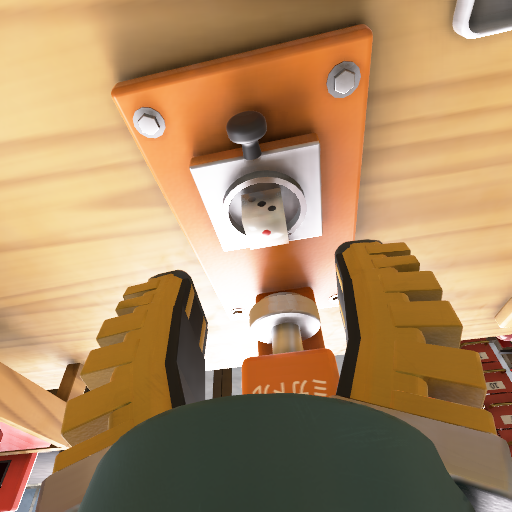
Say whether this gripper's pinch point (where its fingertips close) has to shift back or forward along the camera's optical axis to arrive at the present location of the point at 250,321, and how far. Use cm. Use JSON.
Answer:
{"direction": "forward", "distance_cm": 10.5}

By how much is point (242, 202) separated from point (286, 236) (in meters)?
0.036

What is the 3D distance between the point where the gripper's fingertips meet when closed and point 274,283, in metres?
0.181

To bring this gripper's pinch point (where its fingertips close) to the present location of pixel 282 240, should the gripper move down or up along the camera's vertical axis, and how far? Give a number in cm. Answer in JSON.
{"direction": "up", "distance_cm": 2.8}

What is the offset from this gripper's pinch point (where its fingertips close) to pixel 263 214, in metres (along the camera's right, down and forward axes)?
(0.000, -0.044, 0.063)

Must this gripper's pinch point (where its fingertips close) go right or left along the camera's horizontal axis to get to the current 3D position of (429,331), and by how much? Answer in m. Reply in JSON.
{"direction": "right", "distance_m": 0.037}

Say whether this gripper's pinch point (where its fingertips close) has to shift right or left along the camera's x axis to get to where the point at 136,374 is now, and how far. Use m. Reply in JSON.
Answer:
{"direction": "left", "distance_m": 0.034}

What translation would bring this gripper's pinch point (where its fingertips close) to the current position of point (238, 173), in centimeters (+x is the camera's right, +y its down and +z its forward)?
(-1.5, -7.0, 6.8)

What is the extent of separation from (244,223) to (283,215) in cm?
2.4

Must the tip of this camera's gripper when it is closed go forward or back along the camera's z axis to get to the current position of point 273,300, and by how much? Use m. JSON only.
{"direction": "forward", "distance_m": 0.095}

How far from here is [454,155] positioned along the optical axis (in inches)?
8.42

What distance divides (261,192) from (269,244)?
0.034m

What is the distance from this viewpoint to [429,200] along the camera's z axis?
0.245 metres

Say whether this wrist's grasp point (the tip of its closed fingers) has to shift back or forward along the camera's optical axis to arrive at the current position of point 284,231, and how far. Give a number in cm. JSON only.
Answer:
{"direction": "forward", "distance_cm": 7.1}

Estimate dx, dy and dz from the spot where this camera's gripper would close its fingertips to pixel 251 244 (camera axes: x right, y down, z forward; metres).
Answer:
(-0.007, -0.026, 0.079)

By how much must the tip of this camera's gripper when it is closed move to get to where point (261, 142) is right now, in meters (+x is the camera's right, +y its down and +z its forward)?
(-0.001, -0.088, 0.067)

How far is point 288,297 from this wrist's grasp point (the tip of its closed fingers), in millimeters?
97

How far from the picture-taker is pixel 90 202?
0.230m

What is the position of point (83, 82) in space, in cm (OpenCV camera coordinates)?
(-9.7, -9.8, 16.8)

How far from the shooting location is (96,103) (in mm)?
176
